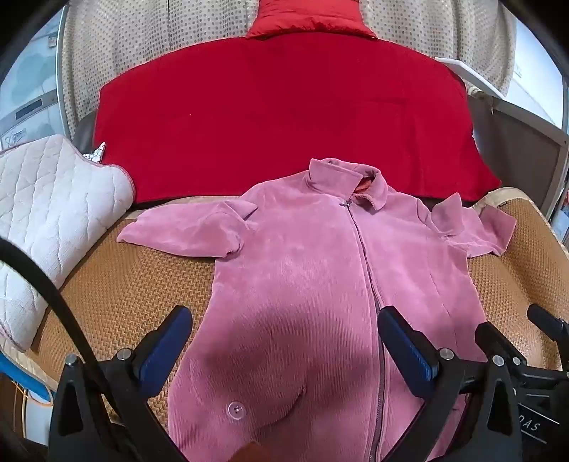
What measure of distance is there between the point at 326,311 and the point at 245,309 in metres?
0.101

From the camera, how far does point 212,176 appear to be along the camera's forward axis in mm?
552

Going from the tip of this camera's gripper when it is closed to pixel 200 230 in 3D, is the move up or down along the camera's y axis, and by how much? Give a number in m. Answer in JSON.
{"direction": "up", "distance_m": 0.053}

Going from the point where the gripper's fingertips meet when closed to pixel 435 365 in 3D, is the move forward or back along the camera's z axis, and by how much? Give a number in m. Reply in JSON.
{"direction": "back", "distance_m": 0.074}

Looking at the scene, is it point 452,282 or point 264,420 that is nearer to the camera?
point 264,420

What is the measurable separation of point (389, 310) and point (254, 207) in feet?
1.159

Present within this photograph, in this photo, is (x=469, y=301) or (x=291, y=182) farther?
(x=291, y=182)

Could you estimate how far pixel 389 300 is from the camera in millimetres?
267

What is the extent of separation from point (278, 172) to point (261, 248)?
27.6 cm

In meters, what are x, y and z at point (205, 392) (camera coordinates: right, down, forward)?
(-0.083, 0.160, 0.185)

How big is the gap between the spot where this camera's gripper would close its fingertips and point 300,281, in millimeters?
169

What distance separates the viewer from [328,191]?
1.521 feet

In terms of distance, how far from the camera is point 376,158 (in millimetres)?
518

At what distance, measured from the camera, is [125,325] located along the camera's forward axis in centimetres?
23.6

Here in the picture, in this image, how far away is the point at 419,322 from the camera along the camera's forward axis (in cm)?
23.7

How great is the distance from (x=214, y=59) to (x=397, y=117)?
507 mm

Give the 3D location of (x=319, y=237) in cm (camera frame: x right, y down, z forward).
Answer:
(6.0, -0.7, 35.7)

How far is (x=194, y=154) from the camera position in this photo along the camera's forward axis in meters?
0.529

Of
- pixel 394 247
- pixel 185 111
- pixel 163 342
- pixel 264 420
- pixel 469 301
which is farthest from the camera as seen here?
pixel 185 111

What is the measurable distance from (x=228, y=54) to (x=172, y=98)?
0.630 ft

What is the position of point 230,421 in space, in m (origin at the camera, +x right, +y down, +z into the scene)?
(-0.053, 0.182, 0.164)

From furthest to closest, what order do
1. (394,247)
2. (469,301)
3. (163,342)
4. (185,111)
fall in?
(185,111)
(394,247)
(469,301)
(163,342)

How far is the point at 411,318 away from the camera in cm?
24.3

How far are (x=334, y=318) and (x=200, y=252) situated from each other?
21.8 centimetres

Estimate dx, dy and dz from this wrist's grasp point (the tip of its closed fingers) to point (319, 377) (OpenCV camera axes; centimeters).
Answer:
(3.9, 10.9, 6.9)

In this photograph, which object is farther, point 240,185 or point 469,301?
point 240,185

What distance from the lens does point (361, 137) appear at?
49.9 centimetres
